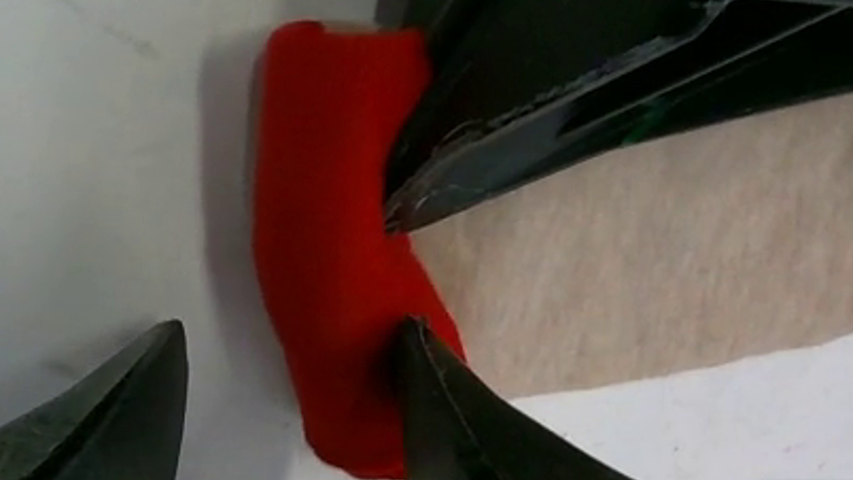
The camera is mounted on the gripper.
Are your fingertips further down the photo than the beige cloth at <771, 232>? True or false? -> True.
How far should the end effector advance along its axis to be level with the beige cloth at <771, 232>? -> 59 millimetres.
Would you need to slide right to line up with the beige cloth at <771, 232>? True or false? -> True.
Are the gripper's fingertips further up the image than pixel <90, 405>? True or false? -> True.
